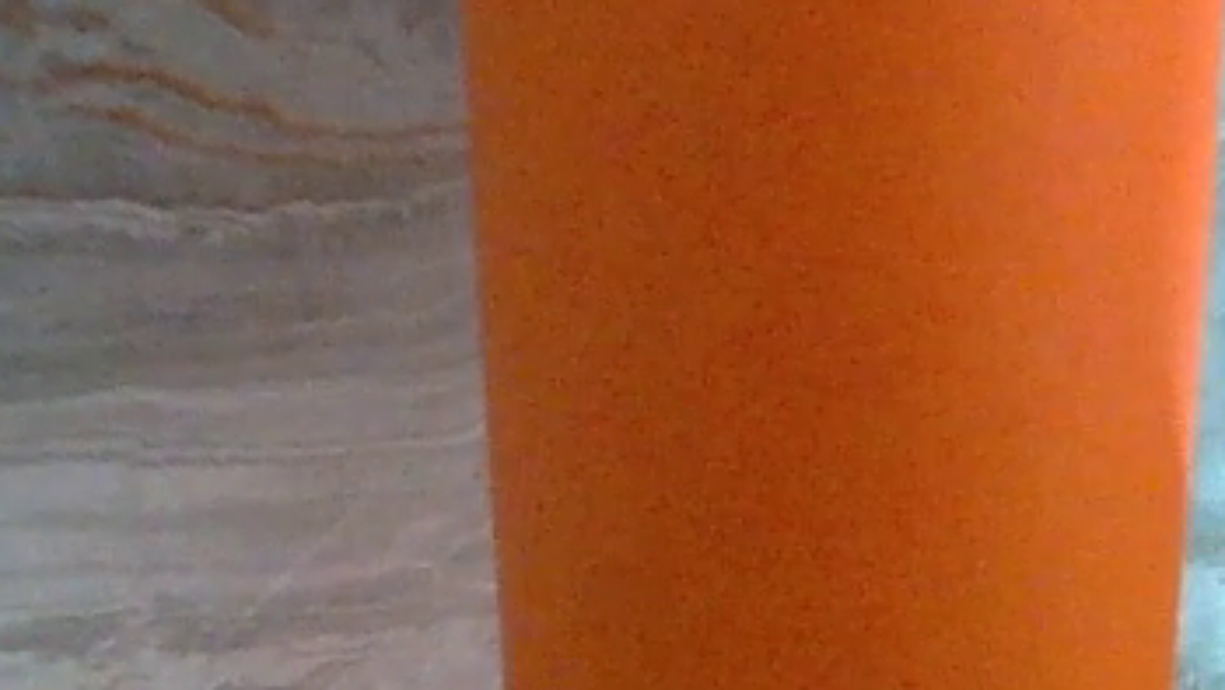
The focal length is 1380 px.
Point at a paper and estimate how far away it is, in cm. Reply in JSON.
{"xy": [848, 330], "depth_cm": 4.8}
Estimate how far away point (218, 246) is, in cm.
11.8
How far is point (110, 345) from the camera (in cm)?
11.3
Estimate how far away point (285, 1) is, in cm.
11.7
